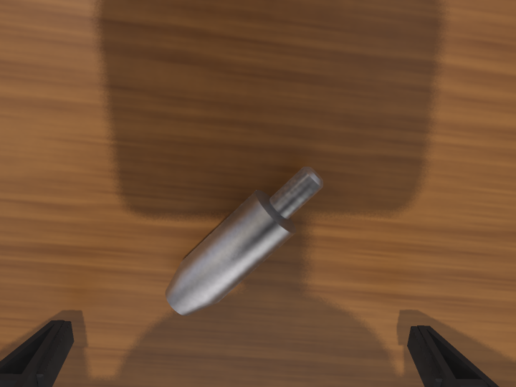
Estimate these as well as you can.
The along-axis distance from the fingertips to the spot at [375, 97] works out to 1 cm.
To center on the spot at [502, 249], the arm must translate right.
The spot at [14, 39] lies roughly 7 cm from the fingertips.
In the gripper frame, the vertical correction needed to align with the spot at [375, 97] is 5 cm up.
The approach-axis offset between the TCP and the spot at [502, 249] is 1 cm.
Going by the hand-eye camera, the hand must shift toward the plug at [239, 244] up.
